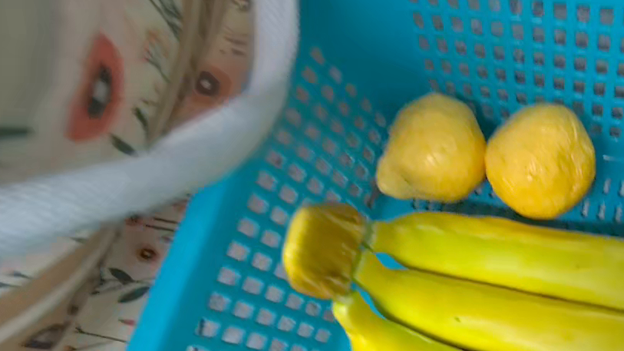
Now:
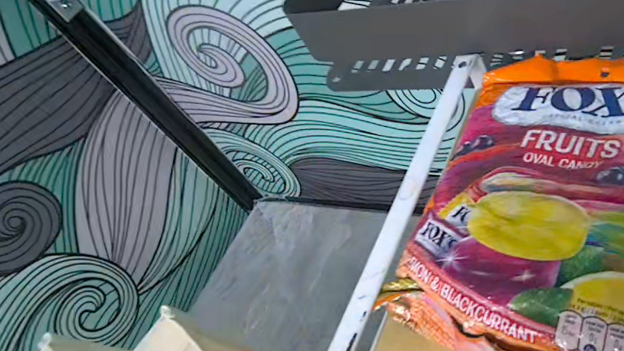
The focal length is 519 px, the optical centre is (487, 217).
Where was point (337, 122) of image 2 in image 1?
out of view
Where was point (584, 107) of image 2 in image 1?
out of view
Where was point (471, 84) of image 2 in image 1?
out of view
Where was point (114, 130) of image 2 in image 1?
out of view
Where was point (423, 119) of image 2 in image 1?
out of view
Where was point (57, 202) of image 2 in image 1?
out of view
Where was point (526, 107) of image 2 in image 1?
out of view
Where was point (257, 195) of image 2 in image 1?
out of view
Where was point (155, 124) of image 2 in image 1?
out of view
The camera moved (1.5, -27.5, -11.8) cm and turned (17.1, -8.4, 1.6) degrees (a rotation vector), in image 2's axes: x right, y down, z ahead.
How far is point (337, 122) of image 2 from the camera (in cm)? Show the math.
In image 1: out of view, so can't triangulate
Depth ≈ 68.9 cm
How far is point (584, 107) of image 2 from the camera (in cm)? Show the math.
In image 1: out of view, so can't triangulate
Depth ≈ 23.2 cm
